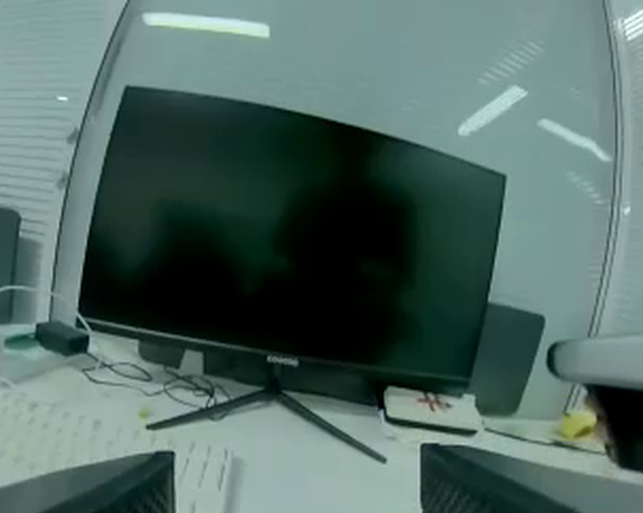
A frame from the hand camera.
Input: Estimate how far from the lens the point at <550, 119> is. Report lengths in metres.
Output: around 0.68 m
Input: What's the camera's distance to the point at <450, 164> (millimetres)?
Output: around 487 mm
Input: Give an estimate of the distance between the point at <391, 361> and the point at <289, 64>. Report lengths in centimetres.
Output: around 59 cm
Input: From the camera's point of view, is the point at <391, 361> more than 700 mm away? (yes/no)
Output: no
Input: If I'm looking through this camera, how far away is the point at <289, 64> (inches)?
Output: around 24 in
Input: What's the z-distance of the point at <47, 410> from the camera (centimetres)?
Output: around 26 cm
